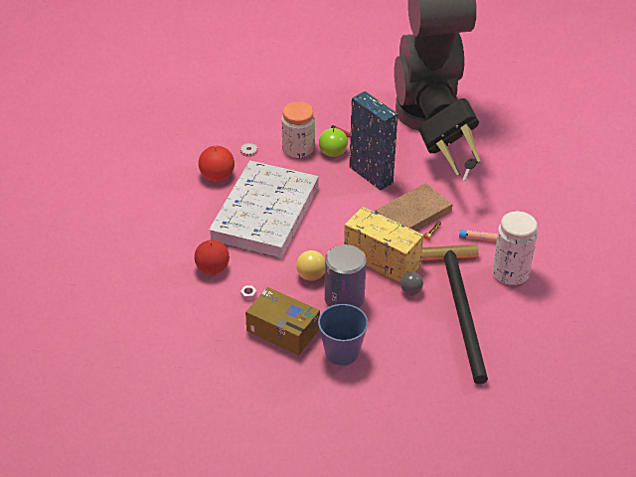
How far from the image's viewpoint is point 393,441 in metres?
1.932

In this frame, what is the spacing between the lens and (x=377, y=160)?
2339 millimetres

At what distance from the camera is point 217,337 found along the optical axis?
6.869 ft

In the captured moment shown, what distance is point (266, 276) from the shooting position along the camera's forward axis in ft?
7.230

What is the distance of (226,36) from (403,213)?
750 mm

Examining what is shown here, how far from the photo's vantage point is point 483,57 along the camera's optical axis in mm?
2722

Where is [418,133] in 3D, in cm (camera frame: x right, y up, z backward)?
(21.8, 22.6, -251.6)

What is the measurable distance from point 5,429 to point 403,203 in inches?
34.66

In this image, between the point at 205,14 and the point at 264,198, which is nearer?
the point at 264,198

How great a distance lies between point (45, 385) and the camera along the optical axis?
201.3 cm

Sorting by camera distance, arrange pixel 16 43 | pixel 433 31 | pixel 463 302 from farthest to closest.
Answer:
1. pixel 16 43
2. pixel 433 31
3. pixel 463 302

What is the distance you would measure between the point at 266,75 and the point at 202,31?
23.7cm

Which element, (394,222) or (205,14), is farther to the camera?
(205,14)

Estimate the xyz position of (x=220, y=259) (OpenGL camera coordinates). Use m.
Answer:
(-0.182, -0.040, -2.170)

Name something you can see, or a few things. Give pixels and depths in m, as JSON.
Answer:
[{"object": "ball", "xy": [411, 283], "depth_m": 2.142}]

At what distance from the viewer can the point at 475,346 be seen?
204.9 cm

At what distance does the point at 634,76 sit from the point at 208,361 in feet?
4.118

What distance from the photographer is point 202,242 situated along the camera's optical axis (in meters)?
2.192
